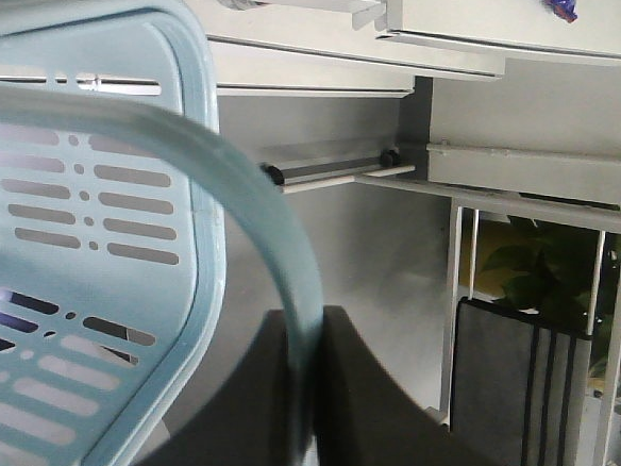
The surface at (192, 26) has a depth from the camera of 23.1 cm.
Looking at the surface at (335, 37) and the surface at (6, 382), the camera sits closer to the surface at (6, 382).
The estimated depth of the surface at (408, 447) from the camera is 6.8 cm.
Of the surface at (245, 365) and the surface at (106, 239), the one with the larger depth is the surface at (106, 239).
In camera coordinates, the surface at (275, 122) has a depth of 133.2 cm.
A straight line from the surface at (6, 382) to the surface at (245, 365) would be 24.5 cm long.
